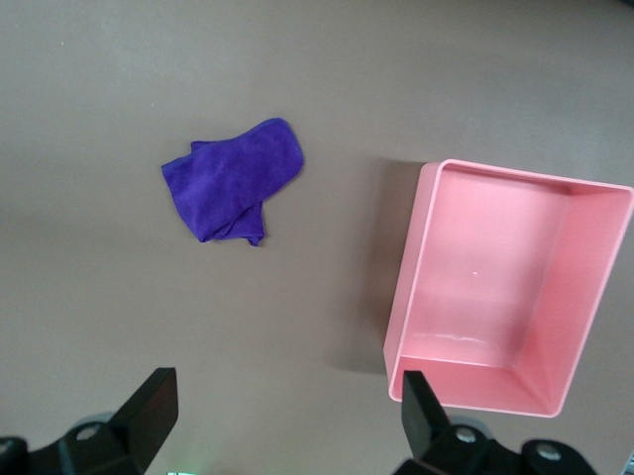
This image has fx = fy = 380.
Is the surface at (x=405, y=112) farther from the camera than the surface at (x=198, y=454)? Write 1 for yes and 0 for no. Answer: 0
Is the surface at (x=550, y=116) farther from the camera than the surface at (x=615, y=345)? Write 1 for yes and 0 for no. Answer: 0
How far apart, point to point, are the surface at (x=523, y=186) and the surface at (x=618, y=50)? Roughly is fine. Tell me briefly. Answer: Approximately 0.20 m.
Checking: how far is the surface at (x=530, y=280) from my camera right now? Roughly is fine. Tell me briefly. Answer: The surface at (x=530, y=280) sits about 0.58 m away.
